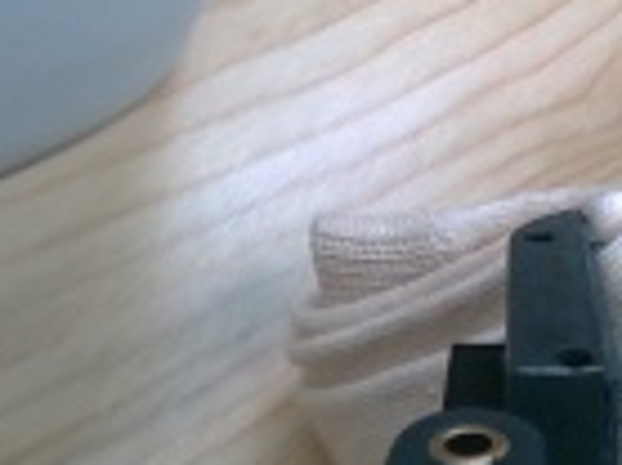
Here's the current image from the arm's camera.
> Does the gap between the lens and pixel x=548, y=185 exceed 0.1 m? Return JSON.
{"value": true}
